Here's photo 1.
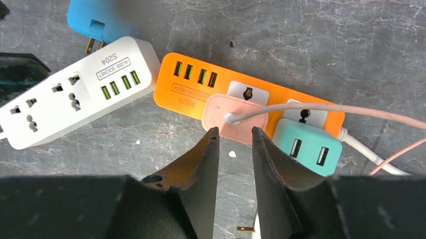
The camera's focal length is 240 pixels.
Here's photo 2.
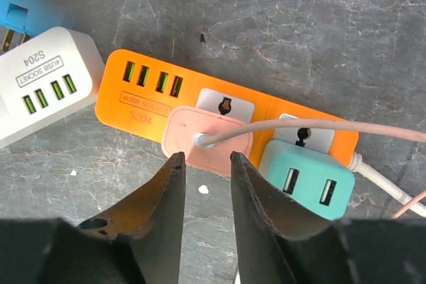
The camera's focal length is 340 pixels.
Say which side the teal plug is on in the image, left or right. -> Right.
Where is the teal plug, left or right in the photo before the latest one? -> Right.
